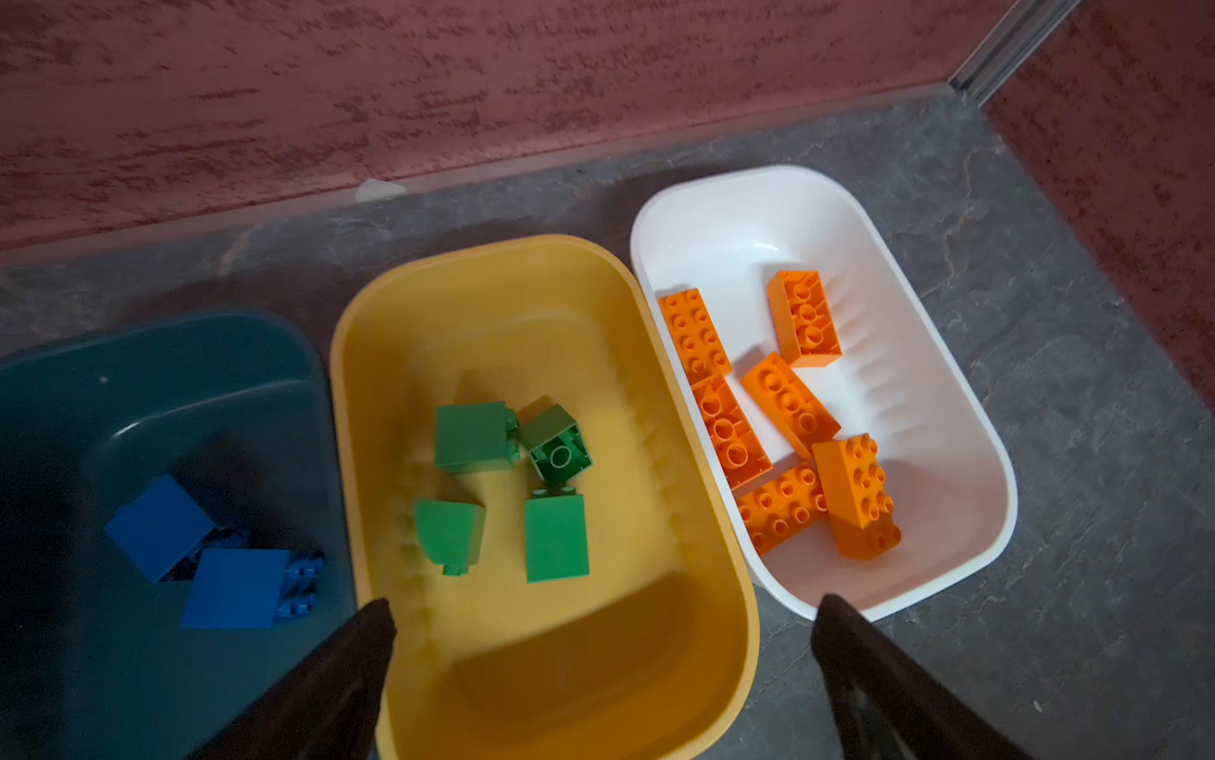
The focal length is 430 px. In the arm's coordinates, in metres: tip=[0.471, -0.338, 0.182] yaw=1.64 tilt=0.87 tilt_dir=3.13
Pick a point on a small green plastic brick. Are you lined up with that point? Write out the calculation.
Small green plastic brick: at (449, 524)
Where the gripper would land, going straight down: (570, 592)
Gap right in the picture ≈ -0.063 m
Gap up in the picture ≈ 0.031 m
Picture right, in the arm's axes = (cos(yaw), sin(yaw)) = (cos(1.64), sin(1.64)) = (-0.069, 0.998)
Picture up, in the arm's axes = (-sin(yaw), cos(yaw)) = (-0.998, -0.069)
Move = gap right · picture right + gap up · picture up = -0.063 · (-0.069, 0.998) + 0.031 · (-0.998, -0.069) = (-0.027, -0.065) m
New position = tip + move = (0.471, -0.338) + (-0.027, -0.065) = (0.444, -0.403) m
Distance to move = √((-0.027)² + (-0.065)²) = 0.070 m
Lined up (within 0.02 m)? 0.070 ≥ 0.02, so no
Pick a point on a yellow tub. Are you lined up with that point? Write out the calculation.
Yellow tub: at (609, 663)
Where the gripper would land, going straight down: (570, 592)
Gap right in the picture ≈ 0.023 m
Gap up in the picture ≈ -0.034 m
Picture right, in the arm's axes = (cos(yaw), sin(yaw)) = (cos(1.64), sin(1.64)) = (-0.069, 0.998)
Picture up, in the arm's axes = (-sin(yaw), cos(yaw)) = (-0.998, -0.069)
Move = gap right · picture right + gap up · picture up = 0.023 · (-0.069, 0.998) + (-0.034) · (-0.998, -0.069) = (0.032, 0.025) m
New position = tip + move = (0.471, -0.338) + (0.032, 0.025) = (0.503, -0.313) m
Distance to move = √(0.032² + 0.025²) = 0.041 m
Lined up (within 0.02 m)? 0.041 ≥ 0.02, so no
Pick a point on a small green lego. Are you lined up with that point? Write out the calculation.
Small green lego: at (550, 436)
Where the gripper would land, going straight down: (570, 592)
Gap right in the picture ≈ -0.014 m
Gap up in the picture ≈ 0.075 m
Picture right, in the arm's axes = (cos(yaw), sin(yaw)) = (cos(1.64), sin(1.64)) = (-0.069, 0.998)
Picture up, in the arm's axes = (-sin(yaw), cos(yaw)) = (-0.998, -0.069)
Move = gap right · picture right + gap up · picture up = -0.014 · (-0.069, 0.998) + 0.075 · (-0.998, -0.069) = (-0.074, -0.019) m
New position = tip + move = (0.471, -0.338) + (-0.074, -0.019) = (0.397, -0.357) m
Distance to move = √((-0.074)² + (-0.019)²) = 0.076 m
Lined up (within 0.02 m)? 0.076 ≥ 0.02, so no
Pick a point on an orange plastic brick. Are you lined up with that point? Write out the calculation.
Orange plastic brick: at (774, 386)
Where the gripper would land, going straight down: (570, 592)
Gap right in the picture ≈ 0.135 m
Gap up in the picture ≈ 0.117 m
Picture right, in the arm's axes = (cos(yaw), sin(yaw)) = (cos(1.64), sin(1.64)) = (-0.069, 0.998)
Picture up, in the arm's axes = (-sin(yaw), cos(yaw)) = (-0.998, -0.069)
Move = gap right · picture right + gap up · picture up = 0.135 · (-0.069, 0.998) + 0.117 · (-0.998, -0.069) = (-0.126, 0.127) m
New position = tip + move = (0.471, -0.338) + (-0.126, 0.127) = (0.345, -0.211) m
Distance to move = √((-0.126)² + 0.127²) = 0.179 m
Lined up (within 0.02 m)? 0.179 ≥ 0.02, so no
